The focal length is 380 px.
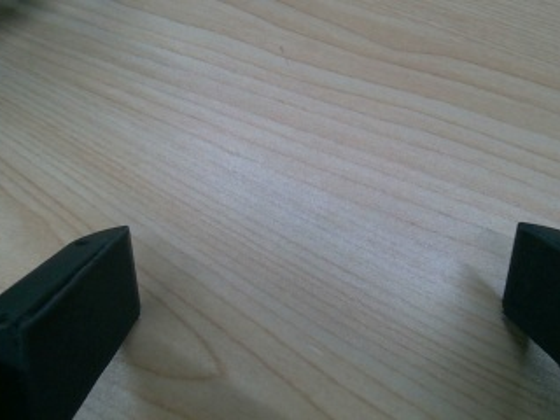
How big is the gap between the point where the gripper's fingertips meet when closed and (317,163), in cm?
2.3

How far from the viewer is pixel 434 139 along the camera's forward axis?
12.4 centimetres

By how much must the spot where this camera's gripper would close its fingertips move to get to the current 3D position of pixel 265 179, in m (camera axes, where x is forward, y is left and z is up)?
(0.006, 0.016, 0.016)

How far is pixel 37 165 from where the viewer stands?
0.402 feet

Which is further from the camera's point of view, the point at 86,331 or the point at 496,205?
the point at 496,205

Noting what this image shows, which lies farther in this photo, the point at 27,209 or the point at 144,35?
the point at 144,35

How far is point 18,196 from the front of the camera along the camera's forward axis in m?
0.117

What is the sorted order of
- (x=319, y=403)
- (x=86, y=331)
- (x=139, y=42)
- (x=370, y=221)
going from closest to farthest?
1. (x=86, y=331)
2. (x=319, y=403)
3. (x=370, y=221)
4. (x=139, y=42)

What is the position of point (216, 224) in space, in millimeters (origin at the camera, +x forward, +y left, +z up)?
(111, 18, -4)

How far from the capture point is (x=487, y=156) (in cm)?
12.0

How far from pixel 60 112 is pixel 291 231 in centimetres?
9.2

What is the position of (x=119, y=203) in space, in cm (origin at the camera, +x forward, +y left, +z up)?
(11.6, 4.8, 0.2)

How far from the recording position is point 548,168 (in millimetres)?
117

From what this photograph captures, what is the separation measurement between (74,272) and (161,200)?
53mm

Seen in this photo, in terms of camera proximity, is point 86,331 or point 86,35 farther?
point 86,35

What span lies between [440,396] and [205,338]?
0.192ft

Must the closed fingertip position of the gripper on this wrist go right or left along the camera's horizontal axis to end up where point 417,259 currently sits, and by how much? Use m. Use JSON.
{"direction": "right", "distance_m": 0.027}

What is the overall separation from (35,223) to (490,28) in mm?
175

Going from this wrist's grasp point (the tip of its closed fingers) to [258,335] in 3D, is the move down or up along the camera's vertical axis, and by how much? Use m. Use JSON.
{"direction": "down", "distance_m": 0.025}

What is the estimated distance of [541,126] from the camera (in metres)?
0.124

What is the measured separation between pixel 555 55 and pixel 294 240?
0.405ft

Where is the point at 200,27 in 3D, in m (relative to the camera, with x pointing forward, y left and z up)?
(0.151, 0.032, 0.073)

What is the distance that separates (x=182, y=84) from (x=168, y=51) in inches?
0.76

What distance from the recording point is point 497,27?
0.147 meters

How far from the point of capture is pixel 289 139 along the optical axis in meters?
0.125

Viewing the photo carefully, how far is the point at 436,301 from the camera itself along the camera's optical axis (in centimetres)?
10.0

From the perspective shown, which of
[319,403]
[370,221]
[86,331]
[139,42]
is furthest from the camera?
[139,42]
